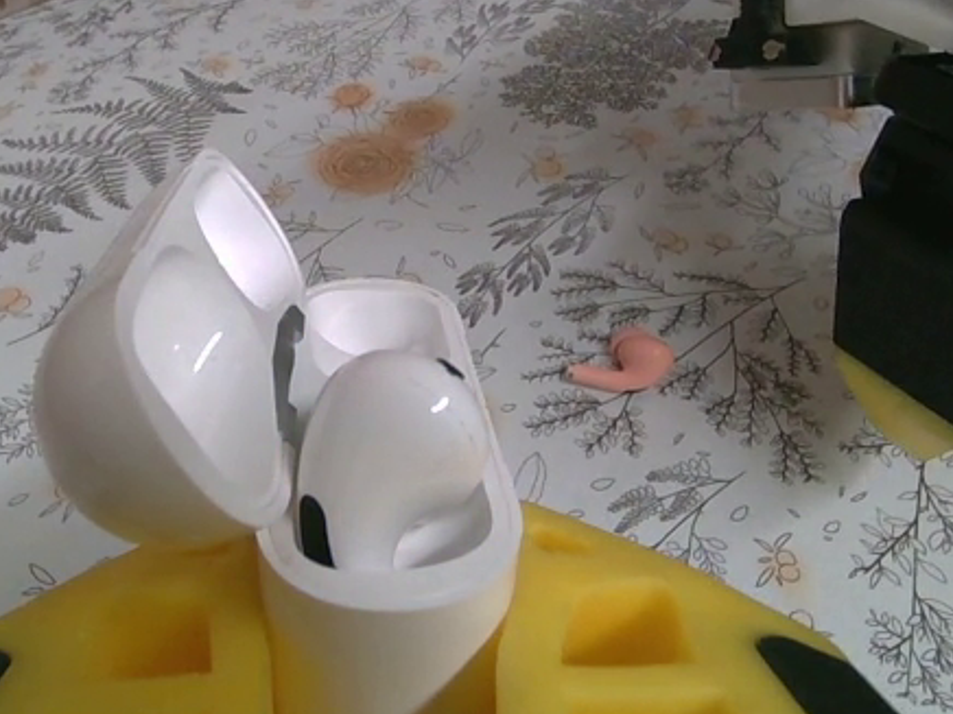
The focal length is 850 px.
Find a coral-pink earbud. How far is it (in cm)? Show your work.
Pixel: (621, 359)
Endpoints: (594, 389), (661, 340)
Size in pixels = sqrt((661 - 594)^2 + (389 - 340)^2) = 83 px
True size ≈ 2.6 cm
Depth = focal length * true size / size in pixels = 850 * 2.6 / 83 = 26.6 cm
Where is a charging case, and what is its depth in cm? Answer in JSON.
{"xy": [387, 656], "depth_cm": 6.1}
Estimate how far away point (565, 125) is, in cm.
38.2
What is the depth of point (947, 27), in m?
0.193
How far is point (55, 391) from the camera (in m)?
0.059
